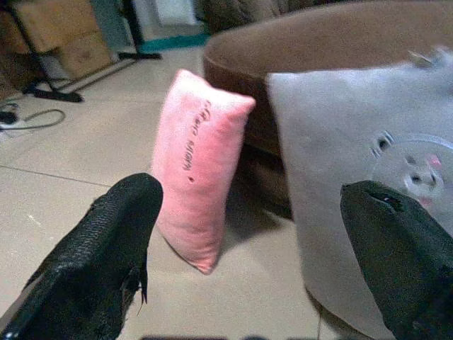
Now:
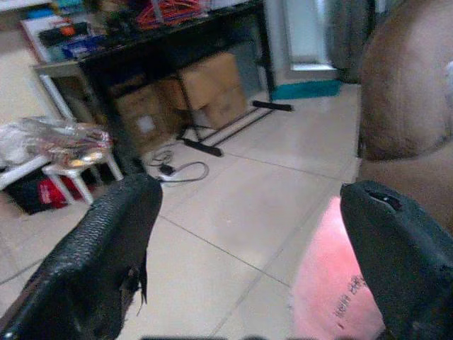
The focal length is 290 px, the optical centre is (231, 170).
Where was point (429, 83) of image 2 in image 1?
out of view
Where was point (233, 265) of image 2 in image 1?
[91, 192]
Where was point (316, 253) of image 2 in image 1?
[162, 122]
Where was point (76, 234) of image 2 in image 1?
on the gripper
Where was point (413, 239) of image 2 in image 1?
on the gripper
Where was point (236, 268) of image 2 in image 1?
[95, 193]
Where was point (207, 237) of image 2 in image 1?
[60, 173]
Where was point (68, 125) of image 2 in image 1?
out of view
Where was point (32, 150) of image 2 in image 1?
out of view
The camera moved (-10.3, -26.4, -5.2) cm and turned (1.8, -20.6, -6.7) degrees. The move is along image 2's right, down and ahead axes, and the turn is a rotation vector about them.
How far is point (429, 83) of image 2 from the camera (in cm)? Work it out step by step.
In image 1: out of view, so can't triangulate
Depth: about 62.4 cm
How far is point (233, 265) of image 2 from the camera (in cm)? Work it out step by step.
In image 1: (91, 192)
Lens distortion: small
With the camera's turn undone = (91, 192) rotated by (-1.8, 20.6, 6.7) degrees = (203, 190)
Parallax in y = 190 - 265 = -75 px
Pixels from centre = 190 - 170 = 20 px
Depth = (focal length * move down - pixels from centre * move ahead) / parallax = (290 * (-26.4) - 20 * (-5.2)) / (-75) = (-7656 - (-104)) / (-75) = -7552 / (-75) = 100.7 cm
